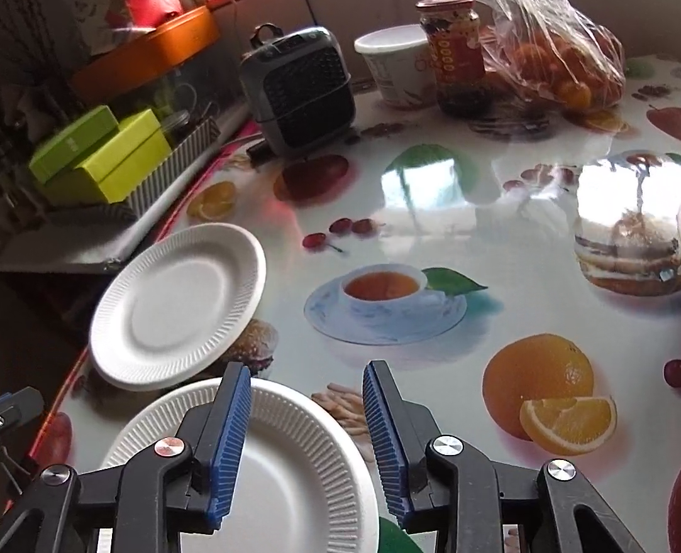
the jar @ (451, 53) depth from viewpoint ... 34.6 cm
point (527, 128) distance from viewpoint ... 34.9 cm
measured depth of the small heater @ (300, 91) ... 37.3 cm
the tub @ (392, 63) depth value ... 40.2 cm
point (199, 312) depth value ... 29.5 cm
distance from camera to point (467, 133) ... 36.9 cm
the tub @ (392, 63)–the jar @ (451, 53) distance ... 8.2 cm
